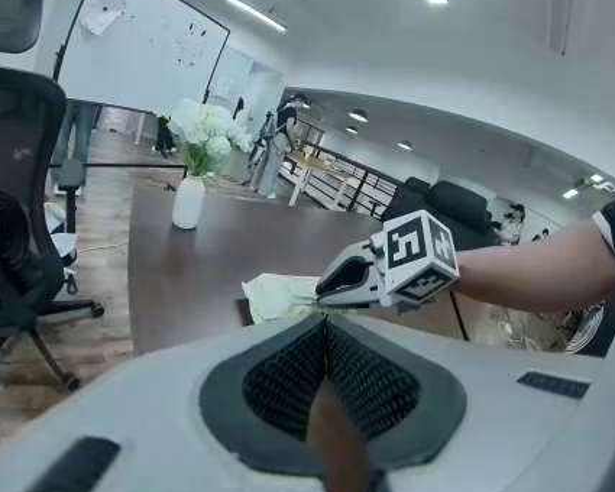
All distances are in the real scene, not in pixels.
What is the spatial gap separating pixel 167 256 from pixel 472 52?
3708 millimetres

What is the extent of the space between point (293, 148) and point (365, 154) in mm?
2380

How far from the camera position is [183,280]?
0.364 m

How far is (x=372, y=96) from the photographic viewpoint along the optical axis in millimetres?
2940

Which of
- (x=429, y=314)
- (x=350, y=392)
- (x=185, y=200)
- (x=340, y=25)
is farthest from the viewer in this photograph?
(x=340, y=25)

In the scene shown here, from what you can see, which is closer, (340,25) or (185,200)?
(185,200)

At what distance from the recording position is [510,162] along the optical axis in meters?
2.809

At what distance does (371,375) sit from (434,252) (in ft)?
0.565

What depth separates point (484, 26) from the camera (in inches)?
55.90

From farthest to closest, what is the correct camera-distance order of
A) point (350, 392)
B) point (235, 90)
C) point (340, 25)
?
point (235, 90), point (340, 25), point (350, 392)

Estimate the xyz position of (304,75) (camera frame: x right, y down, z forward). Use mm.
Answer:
(-118, -3817, 4011)

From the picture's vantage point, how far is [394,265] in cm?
23.9

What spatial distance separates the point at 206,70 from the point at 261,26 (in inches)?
152.56

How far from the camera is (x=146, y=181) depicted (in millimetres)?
2261

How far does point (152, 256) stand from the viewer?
372 mm

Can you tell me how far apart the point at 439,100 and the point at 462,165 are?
1.777m

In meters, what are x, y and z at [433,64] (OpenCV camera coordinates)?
(1.784, -2.505, 2.120)

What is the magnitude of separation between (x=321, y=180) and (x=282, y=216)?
374.2cm

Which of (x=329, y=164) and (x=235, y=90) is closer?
(x=329, y=164)

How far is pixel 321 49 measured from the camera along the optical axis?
11.516ft

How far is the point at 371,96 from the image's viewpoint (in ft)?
9.717

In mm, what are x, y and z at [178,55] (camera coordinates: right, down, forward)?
(-1062, -1435, 1184)

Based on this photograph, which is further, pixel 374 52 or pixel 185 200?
pixel 374 52
